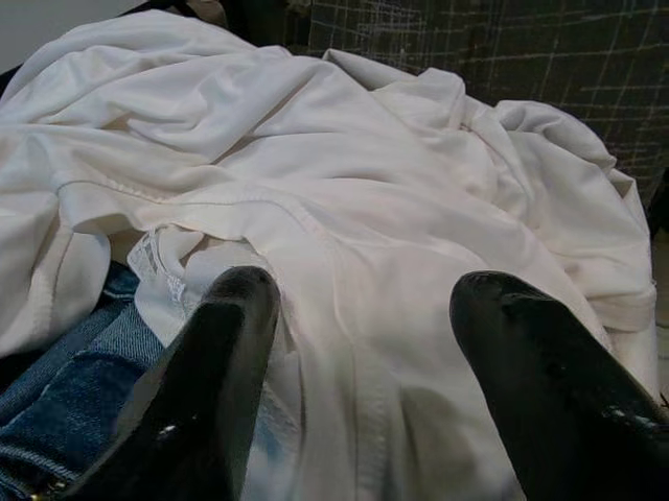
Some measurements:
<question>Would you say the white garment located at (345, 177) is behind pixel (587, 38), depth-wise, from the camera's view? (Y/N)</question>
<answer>N</answer>
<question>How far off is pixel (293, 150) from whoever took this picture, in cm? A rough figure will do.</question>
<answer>Its depth is about 19 cm.</answer>
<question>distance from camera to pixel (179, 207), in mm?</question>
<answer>172 mm.</answer>
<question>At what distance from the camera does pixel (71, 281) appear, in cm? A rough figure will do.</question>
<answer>16 cm.</answer>
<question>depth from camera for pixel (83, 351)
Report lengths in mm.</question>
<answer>139 mm.</answer>
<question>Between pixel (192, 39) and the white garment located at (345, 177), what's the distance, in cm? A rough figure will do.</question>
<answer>~13 cm</answer>
